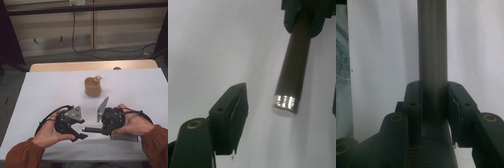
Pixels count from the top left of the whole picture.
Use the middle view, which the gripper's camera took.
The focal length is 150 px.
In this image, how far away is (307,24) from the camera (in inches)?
5.00

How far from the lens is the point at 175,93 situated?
20.0 centimetres

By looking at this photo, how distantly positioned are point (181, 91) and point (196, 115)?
3.6 cm

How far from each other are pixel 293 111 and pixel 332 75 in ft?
0.40

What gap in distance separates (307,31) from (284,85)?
58 mm

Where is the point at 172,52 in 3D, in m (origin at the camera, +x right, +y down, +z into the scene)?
(-0.105, -0.042, 0.222)

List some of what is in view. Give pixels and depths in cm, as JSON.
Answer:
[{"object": "shiny metal end cap", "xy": [285, 102], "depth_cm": 9.5}]

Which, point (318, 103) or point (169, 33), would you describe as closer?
point (318, 103)

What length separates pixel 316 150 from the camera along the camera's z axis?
15.5 centimetres

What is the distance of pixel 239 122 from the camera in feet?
0.28

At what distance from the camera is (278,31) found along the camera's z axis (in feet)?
0.71

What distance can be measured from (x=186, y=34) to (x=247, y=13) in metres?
0.09

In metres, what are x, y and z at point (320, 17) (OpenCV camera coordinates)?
(0.058, -0.056, 0.120)

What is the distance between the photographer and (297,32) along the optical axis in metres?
0.12

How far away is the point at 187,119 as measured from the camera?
18.6 cm

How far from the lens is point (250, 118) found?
0.582ft

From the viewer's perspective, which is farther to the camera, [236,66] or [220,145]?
[236,66]

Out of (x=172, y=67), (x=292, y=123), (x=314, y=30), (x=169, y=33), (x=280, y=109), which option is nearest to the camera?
(x=280, y=109)
